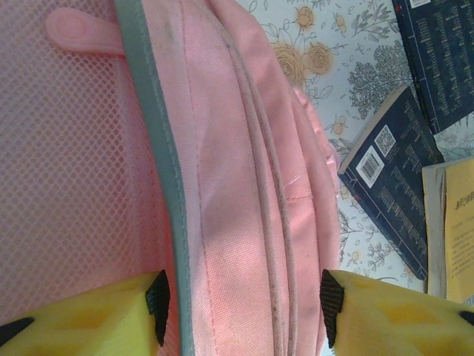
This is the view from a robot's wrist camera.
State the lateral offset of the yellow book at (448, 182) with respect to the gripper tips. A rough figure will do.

That's 23cm to the right.

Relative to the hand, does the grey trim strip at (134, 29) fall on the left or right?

For the grey trim strip at (134, 29), it's left.

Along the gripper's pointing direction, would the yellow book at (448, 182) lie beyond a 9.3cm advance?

Yep

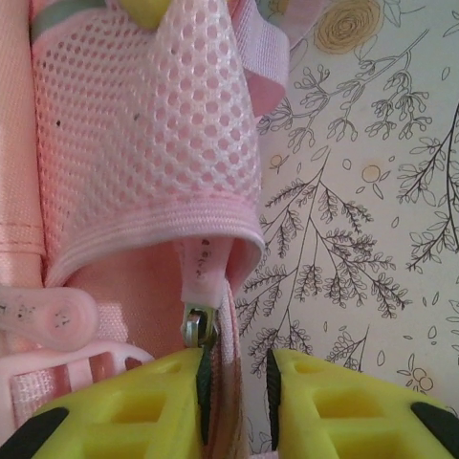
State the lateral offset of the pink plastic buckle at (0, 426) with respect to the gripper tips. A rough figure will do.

That's 5cm to the left.

